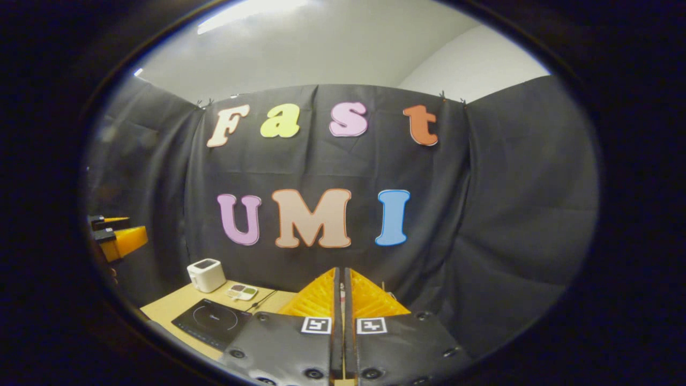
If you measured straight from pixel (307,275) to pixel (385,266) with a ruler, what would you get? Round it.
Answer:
~42 centimetres.
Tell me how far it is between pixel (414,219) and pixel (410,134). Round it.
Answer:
~53 centimetres.
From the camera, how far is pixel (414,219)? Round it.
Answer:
~85 centimetres.
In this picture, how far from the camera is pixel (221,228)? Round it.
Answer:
~77 centimetres.
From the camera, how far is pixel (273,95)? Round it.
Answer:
~83 centimetres.
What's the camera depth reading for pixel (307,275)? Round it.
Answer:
~80 centimetres.
